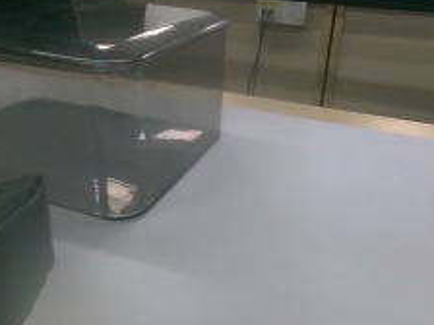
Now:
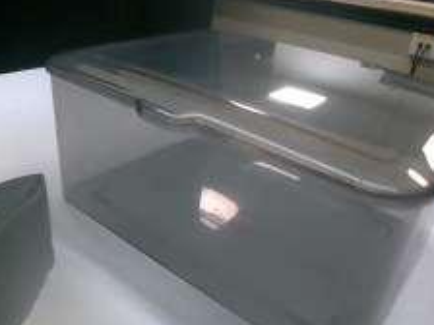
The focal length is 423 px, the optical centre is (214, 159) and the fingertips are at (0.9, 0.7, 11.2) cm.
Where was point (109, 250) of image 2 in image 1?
out of view
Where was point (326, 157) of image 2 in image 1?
[68, 52]
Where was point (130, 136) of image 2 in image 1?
out of view
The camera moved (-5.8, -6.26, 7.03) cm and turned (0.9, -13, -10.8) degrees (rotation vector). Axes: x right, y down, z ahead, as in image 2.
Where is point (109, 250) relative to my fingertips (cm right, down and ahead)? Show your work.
Same point in image 1: out of view, so can't triangulate
Depth: about 26.0 cm
Right of the camera = (x - centre x) * depth / focal length = (109 - 214) * 26.0 / 423 = -6.5 cm
Down from the camera = (y - centre y) * depth / focal length = (250 - 159) * 26.0 / 423 = 5.6 cm
From the fingertips = (right, down, depth) - fingertips = (-6.5, 5.6, 26.0) - (0.9, 0.7, 11.2) = (-7.4, 4.9, 14.8) cm
Between the fingers? no
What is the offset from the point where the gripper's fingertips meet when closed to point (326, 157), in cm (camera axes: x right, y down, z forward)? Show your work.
Same point in image 1: (68, 52)
Lens distortion: small
Corrected for the turn = (68, 52) rotated by (-0.9, 13, 10.8) degrees = (190, 48)
Parallax in x = 190 - 326 = -136 px
Pixels from centre = 190 - 214 = -24 px
Depth = (focal length * move right - pixels from centre * move ahead) / parallax = (423 * (-5.8) - (-24) * 7.03) / (-136) = (-2453.4 - (-168.72)) / (-136) = -2284.68 / (-136) = 16.8 cm
Right of the camera = (x - centre x) * depth / focal length = (326 - 214) * 16.8 / 423 = 4.4 cm
Down from the camera = (y - centre y) * depth / focal length = (157 - 159) * 16.8 / 423 = -0.1 cm
From the fingertips = (right, down, depth) - fingertips = (4.4, -0.1, 16.8) - (0.9, 0.7, 11.2) = (3.5, -0.8, 5.6) cm
Between the fingers? no
